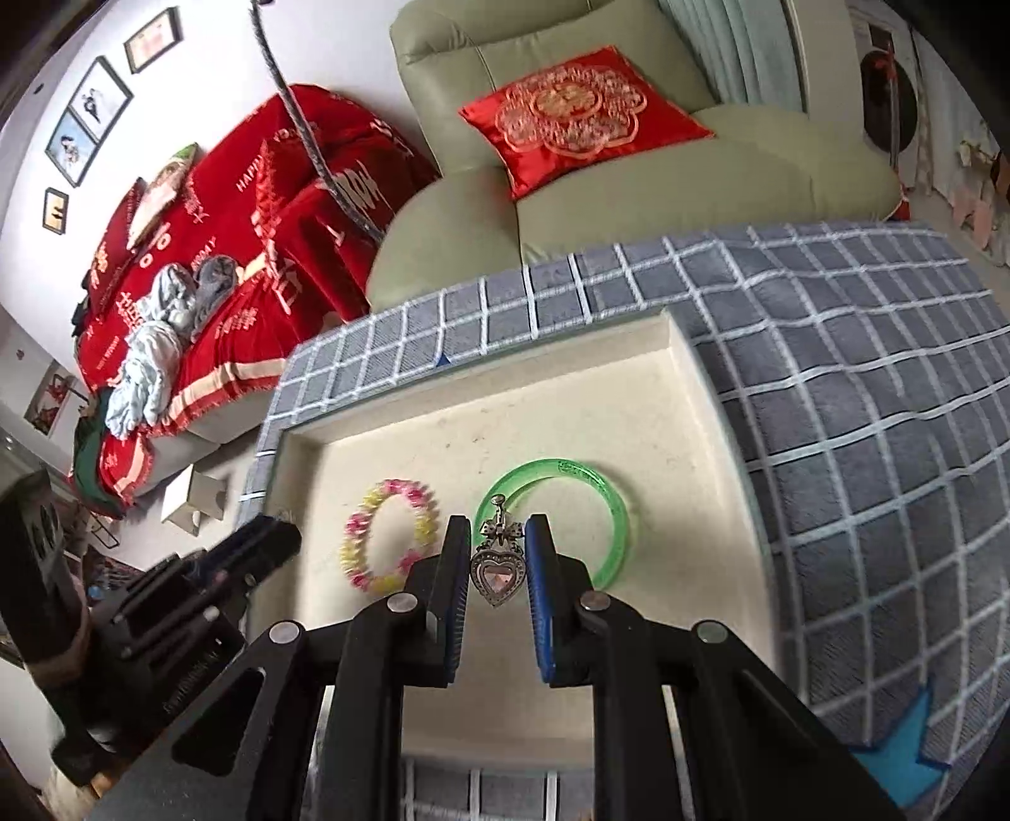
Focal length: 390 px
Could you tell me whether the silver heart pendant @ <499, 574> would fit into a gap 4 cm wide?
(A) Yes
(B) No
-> (A) Yes
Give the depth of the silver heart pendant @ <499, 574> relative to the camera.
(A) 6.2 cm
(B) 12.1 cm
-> (B) 12.1 cm
